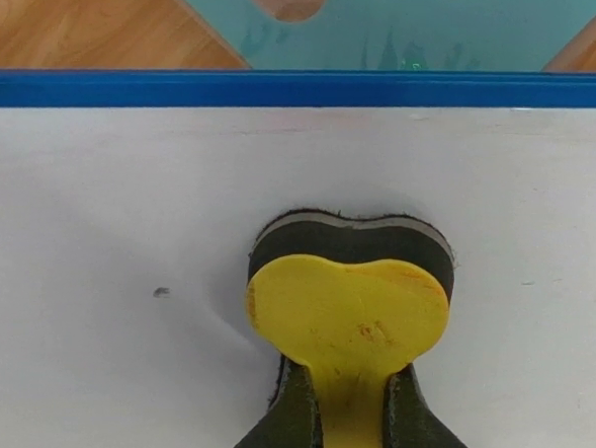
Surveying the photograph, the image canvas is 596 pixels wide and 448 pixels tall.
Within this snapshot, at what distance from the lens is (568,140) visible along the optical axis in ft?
0.399

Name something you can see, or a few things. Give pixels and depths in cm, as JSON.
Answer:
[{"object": "eraser", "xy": [351, 302], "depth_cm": 11.7}]

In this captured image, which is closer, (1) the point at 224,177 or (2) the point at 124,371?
(1) the point at 224,177

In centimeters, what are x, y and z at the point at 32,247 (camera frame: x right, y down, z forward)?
(-5.3, 0.5, 13.9)

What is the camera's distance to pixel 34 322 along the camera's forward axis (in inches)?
5.83

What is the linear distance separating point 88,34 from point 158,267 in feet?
0.597

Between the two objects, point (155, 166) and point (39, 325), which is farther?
point (39, 325)

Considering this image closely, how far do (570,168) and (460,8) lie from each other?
0.596 feet

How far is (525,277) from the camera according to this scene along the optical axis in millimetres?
138

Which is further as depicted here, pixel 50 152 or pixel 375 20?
pixel 375 20

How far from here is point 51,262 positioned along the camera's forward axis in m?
0.140

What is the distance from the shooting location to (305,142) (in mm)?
123

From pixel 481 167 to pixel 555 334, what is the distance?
0.157 ft

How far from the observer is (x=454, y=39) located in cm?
28.4

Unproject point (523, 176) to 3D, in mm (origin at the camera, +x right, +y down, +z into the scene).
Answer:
(44, -9, 126)

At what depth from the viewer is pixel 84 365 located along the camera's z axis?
153 mm

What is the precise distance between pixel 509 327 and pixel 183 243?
0.243 ft

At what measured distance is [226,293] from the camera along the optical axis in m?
0.141
